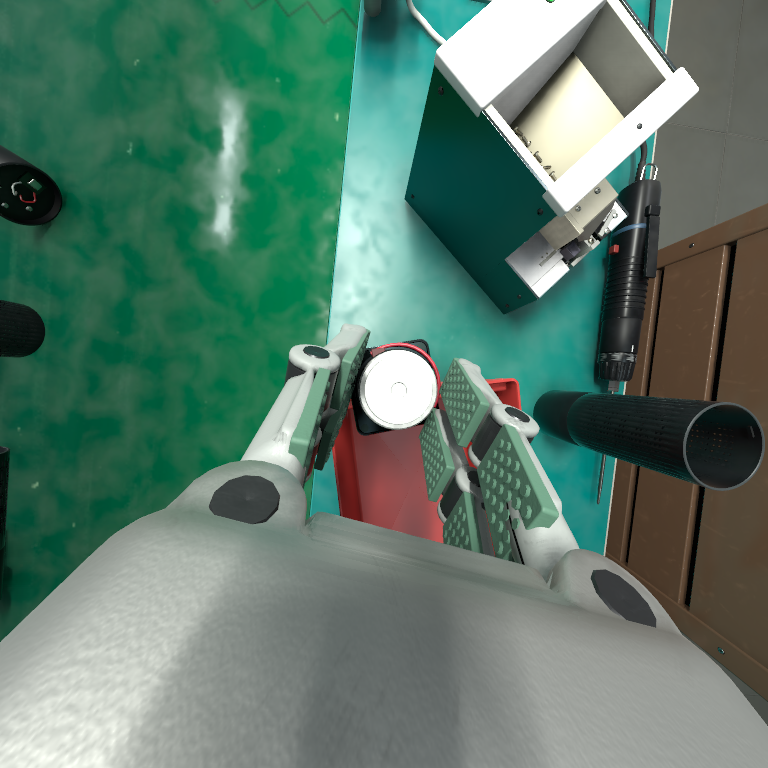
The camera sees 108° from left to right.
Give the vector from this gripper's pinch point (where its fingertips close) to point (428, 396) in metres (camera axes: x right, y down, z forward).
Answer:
(0.016, -0.003, 0.005)

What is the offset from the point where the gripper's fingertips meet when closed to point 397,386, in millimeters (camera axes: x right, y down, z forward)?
(1, -8, 4)

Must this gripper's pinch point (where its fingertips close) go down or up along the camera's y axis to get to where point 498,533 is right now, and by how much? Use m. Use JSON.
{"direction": "down", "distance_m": 0.027}

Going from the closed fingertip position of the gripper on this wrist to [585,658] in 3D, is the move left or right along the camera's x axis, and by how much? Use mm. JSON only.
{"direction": "right", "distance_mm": 16}

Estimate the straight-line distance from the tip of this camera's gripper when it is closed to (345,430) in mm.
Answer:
164

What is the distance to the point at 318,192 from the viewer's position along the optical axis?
324 mm

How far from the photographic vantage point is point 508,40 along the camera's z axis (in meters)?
0.180

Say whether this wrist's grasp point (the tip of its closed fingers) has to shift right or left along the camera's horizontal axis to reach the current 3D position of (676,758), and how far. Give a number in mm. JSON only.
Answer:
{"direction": "right", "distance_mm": 21}

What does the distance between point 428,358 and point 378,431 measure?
0.168 feet

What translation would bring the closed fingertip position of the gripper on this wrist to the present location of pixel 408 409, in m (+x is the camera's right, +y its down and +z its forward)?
(0.006, 0.003, 0.004)

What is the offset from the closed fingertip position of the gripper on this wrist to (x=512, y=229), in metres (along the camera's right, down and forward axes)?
(0.103, -0.140, 0.105)

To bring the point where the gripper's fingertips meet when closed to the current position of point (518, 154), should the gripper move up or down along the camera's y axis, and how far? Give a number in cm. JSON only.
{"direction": "up", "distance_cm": 16.4}

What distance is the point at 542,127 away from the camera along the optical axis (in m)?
0.241

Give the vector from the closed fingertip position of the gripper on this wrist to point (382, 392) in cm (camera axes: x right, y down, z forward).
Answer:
(-0.6, -0.5, 0.3)

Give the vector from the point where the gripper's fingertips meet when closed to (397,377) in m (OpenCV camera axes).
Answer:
(0.001, -0.012, 0.003)

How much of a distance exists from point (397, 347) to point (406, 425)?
1.91 inches

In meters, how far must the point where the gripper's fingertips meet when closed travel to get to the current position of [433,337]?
0.224

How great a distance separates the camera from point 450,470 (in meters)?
0.108

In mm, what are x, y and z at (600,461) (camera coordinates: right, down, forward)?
(279, 100, 356)

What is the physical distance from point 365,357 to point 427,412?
49 millimetres
